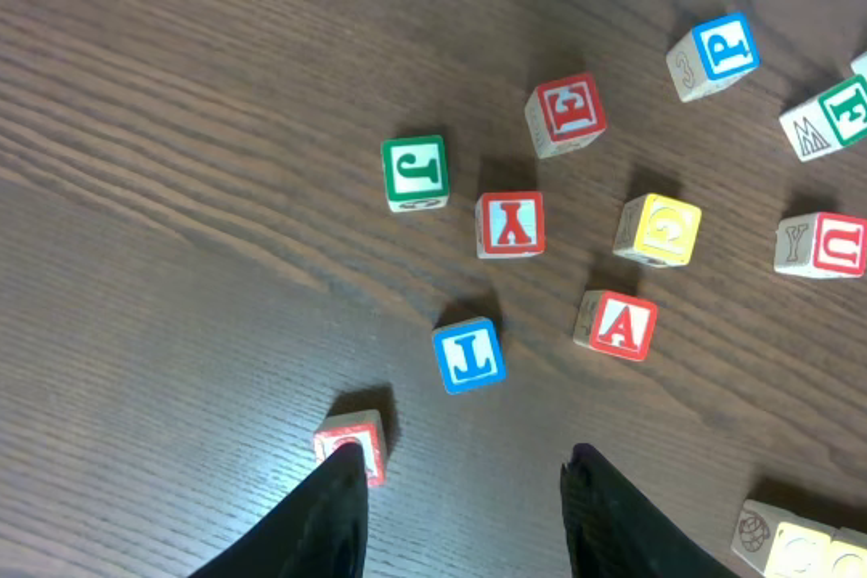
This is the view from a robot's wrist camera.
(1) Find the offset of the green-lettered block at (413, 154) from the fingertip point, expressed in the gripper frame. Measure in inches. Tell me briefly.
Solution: Go 0.9 inches left, 0.8 inches up and 7.2 inches forward.
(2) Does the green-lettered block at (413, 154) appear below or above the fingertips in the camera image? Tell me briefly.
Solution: The green-lettered block at (413, 154) appears above the fingertips in the camera image.
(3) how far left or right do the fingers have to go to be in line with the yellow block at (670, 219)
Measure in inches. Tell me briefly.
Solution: 4.1 inches right or so.
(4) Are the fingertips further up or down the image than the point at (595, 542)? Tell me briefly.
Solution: The fingertips are further up in the image.
